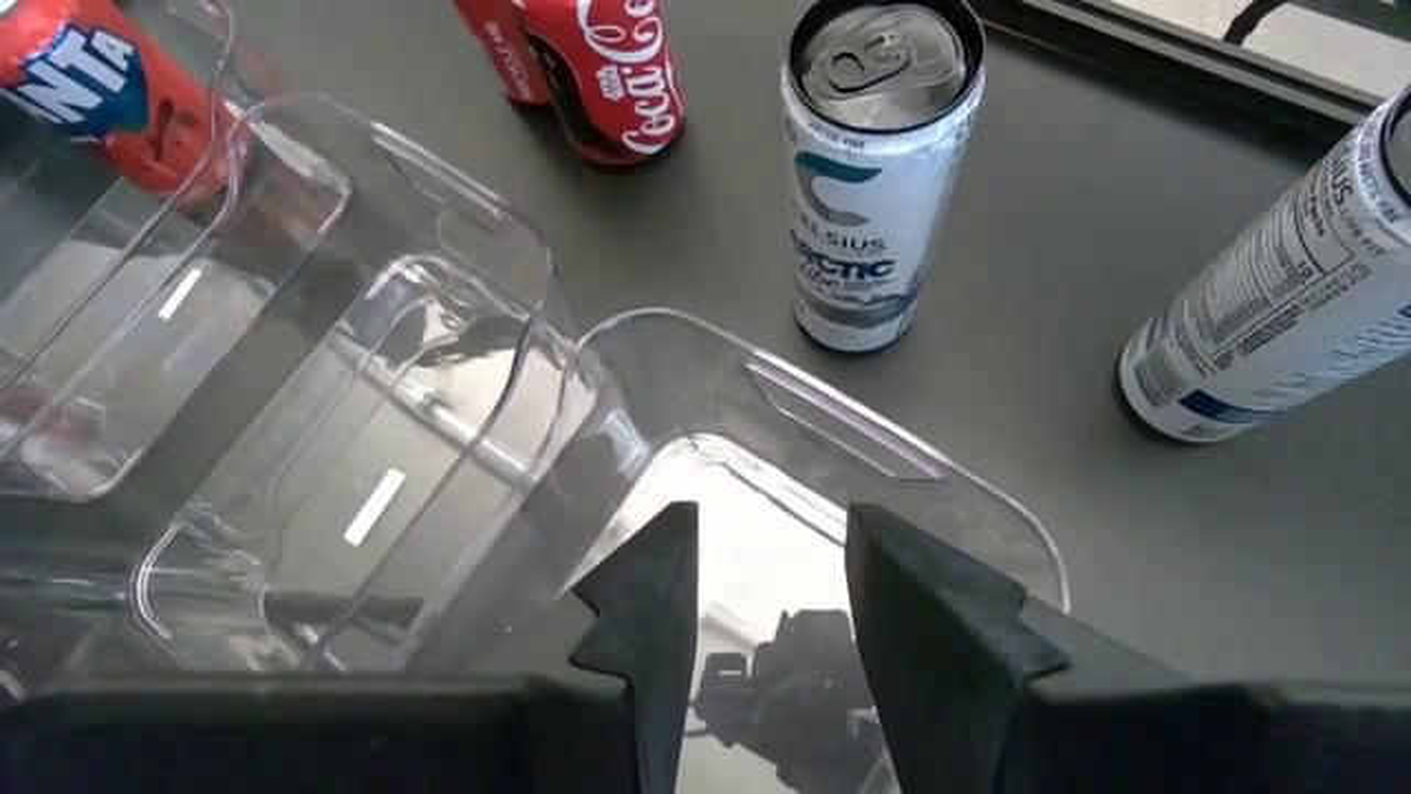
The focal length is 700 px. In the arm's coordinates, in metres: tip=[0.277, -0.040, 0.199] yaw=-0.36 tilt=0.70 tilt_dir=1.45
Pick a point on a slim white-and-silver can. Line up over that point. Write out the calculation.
Slim white-and-silver can: pixel (885, 188)
Going straight down, the gripper lands at: (826, 588)
Gap right in the image ≈ 0.027 m
Gap up in the image ≈ 0.109 m
Image right, in the arm's axes = (cos(yaw), sin(yaw)) = (cos(-0.36), sin(-0.36)) = (0.936, -0.352)
Image up, in the arm's axes = (-sin(yaw), cos(yaw)) = (0.352, 0.936)
Move = gap right · image right + gap up · image up = 0.027 · (0.936, -0.352) + 0.109 · (0.352, 0.936) = (0.064, 0.093) m
Target = tip + move = (0.277, -0.040) + (0.064, 0.093) = (0.341, 0.053) m
Length of the move = √(0.064² + 0.093²) = 0.113 m
Lined up to begin with (within 0.02 m)? 0.113 ≥ 0.02, so no
